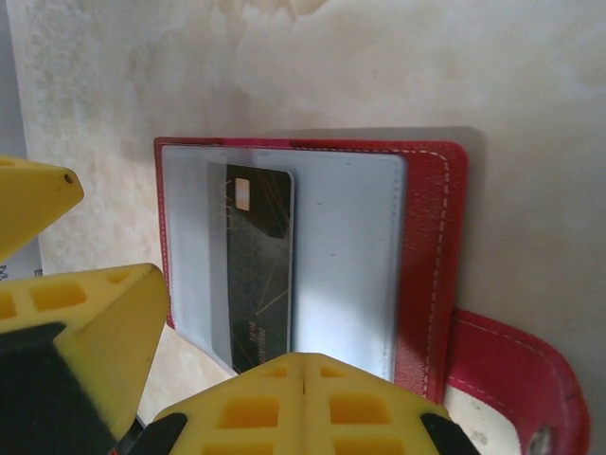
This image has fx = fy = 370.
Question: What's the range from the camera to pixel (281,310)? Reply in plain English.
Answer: In this image, the depth of pixel (281,310) is roughly 12.9cm.

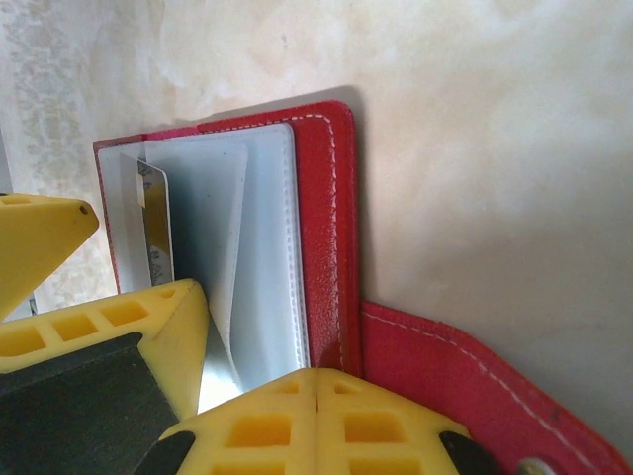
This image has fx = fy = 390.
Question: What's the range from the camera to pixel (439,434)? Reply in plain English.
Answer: In this image, the depth of pixel (439,434) is roughly 6.2cm.

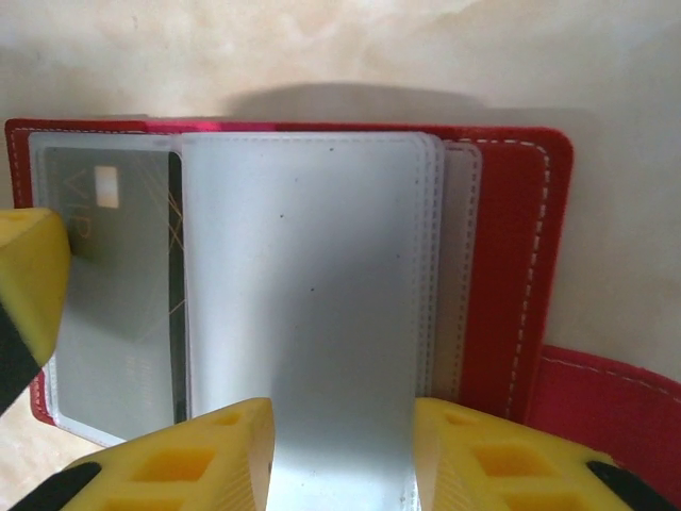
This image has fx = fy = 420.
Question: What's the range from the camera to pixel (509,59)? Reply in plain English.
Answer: In this image, the depth of pixel (509,59) is roughly 7.5cm.

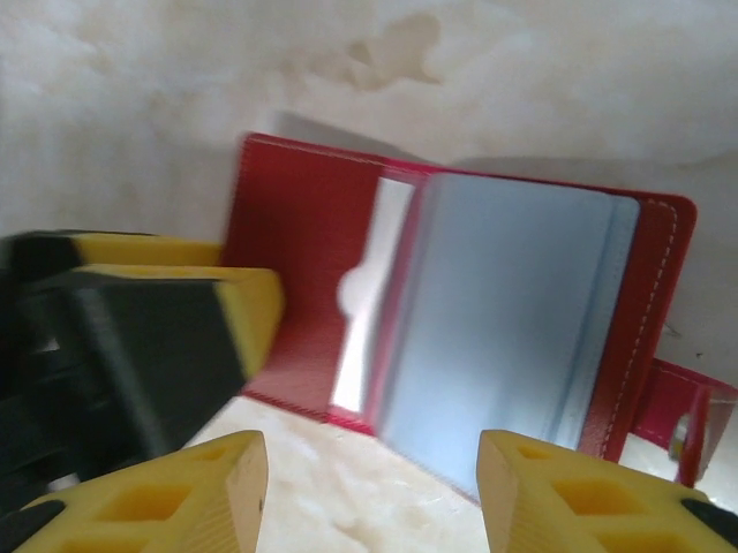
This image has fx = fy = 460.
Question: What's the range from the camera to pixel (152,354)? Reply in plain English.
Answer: In this image, the depth of pixel (152,354) is roughly 12.4cm.

